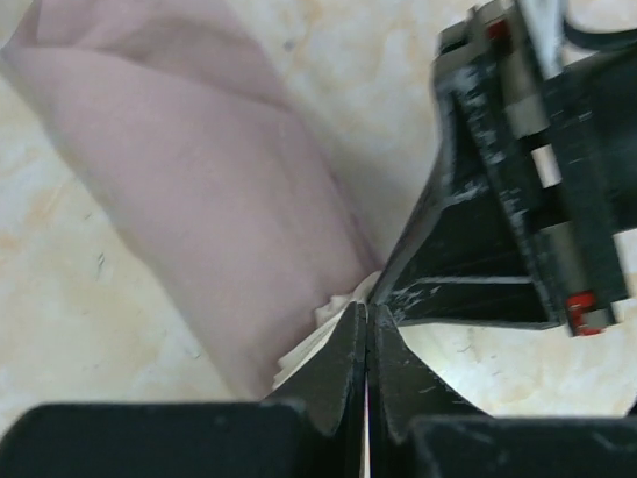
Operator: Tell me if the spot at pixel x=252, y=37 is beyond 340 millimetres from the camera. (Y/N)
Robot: N
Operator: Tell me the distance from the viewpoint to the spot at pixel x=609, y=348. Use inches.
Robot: about 10.3 inches
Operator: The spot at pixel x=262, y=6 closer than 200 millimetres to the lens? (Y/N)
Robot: N
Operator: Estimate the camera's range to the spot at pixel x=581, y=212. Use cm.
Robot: about 13.2 centimetres
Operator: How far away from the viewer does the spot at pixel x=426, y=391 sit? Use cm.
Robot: about 8.4 centimetres
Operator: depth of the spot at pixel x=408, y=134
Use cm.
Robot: about 26.3 centimetres
